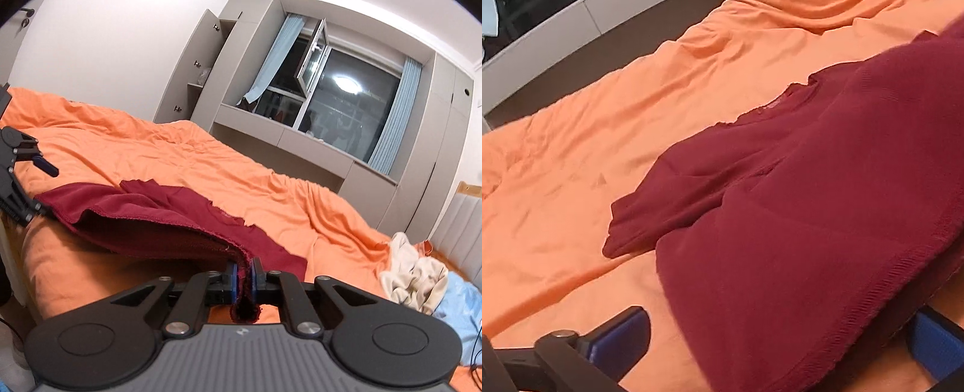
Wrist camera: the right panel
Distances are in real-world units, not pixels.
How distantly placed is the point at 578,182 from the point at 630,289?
0.570 metres

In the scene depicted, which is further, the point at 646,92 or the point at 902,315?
the point at 646,92

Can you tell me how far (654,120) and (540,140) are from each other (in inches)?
20.90

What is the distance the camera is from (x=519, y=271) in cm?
52.3

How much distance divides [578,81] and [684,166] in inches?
66.23

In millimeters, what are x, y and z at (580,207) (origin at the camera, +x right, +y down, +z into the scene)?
(-222, 17, 625)

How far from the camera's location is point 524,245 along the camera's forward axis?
58.3 cm

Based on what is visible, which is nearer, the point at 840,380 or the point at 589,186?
the point at 840,380

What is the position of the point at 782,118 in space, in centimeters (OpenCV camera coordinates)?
(7.3, -9.7, 51.3)

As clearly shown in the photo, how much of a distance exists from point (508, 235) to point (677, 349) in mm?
605

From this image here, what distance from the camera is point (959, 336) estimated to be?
9.7cm

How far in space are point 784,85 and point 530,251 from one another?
1.519 feet

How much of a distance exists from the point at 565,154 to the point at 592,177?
32.0 centimetres

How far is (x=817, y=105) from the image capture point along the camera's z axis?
19.59 inches

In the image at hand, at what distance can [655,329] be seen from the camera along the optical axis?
207mm

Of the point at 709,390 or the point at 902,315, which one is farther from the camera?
the point at 709,390

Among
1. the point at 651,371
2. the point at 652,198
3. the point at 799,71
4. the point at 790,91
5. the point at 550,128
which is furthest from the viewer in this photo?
the point at 550,128

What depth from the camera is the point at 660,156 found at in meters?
0.595

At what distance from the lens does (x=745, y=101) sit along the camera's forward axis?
0.673 m

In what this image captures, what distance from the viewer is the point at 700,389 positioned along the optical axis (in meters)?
0.166

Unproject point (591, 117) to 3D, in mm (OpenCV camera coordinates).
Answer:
(-360, -212, 1092)

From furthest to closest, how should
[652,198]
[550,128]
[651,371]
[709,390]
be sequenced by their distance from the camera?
[550,128], [652,198], [651,371], [709,390]

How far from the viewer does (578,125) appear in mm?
1110
